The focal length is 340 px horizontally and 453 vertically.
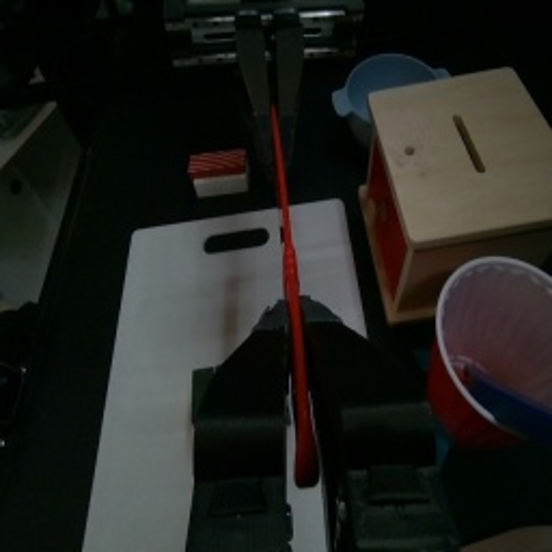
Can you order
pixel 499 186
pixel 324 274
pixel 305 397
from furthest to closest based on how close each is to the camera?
pixel 324 274, pixel 499 186, pixel 305 397

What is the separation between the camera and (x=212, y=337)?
1.157ft

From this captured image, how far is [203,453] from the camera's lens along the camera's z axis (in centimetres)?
7.1

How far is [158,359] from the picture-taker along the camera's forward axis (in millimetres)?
348

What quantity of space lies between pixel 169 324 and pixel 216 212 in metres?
0.12

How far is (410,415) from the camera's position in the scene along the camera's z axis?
0.234ft

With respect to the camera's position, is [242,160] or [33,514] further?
[242,160]

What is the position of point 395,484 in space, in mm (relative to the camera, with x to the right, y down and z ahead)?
(24, 32, 69)

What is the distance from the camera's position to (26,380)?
0.34 metres

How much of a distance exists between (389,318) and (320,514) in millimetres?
146

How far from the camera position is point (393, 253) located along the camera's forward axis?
0.31 meters

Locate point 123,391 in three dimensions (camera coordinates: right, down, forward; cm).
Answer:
(-15.5, 8.6, 33.6)

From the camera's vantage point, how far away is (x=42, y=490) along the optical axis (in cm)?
30.2

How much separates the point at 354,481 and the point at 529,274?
0.751ft

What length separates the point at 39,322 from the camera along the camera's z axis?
0.37 metres

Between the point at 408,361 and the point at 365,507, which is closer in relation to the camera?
the point at 365,507

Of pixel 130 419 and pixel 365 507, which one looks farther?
pixel 130 419

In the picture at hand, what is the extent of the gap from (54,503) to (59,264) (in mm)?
212

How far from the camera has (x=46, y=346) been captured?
1.196 feet

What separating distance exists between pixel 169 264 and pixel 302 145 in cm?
21.4

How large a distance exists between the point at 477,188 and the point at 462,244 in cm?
3.9

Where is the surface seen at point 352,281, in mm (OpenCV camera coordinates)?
(80, 4, 366)

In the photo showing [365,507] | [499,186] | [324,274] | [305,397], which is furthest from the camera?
[324,274]
